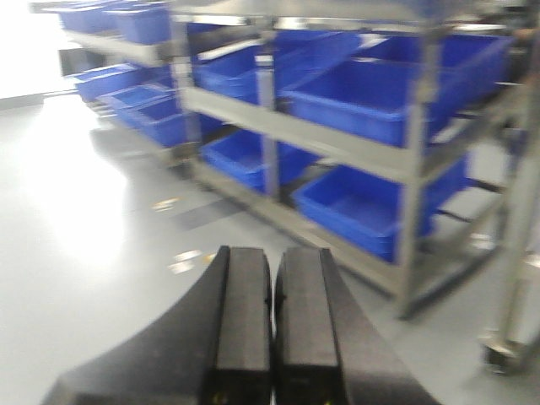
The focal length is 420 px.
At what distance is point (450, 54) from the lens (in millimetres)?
1458

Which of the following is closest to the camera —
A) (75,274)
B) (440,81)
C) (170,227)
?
(440,81)

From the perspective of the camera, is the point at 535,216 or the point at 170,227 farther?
the point at 170,227

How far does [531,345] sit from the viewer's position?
1.263 metres

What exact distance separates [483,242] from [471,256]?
0.385ft

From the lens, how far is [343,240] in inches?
56.94

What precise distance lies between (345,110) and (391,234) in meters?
0.409

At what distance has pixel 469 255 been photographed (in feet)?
5.539

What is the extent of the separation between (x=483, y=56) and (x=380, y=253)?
68.8 cm

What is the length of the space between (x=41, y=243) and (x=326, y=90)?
135.0 centimetres

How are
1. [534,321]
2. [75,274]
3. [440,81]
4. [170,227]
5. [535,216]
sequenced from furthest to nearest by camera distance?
1. [170,227]
2. [75,274]
3. [534,321]
4. [440,81]
5. [535,216]

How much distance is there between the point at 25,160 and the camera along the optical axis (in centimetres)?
270.1

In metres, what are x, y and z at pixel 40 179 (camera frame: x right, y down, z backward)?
(-1.266, -0.029, -2.428)

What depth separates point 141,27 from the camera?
6.522ft

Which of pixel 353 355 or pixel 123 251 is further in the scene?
pixel 123 251

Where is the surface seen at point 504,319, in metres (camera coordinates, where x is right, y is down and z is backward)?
(0.659, 0.364, -1.133)

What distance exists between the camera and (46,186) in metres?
2.337

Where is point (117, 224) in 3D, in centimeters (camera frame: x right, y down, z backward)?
(-65.9, 18.8, -193.6)

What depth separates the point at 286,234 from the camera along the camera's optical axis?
5.956 ft

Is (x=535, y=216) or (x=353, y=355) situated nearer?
(x=353, y=355)

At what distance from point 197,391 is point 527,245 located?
1171 mm

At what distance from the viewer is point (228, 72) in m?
1.961
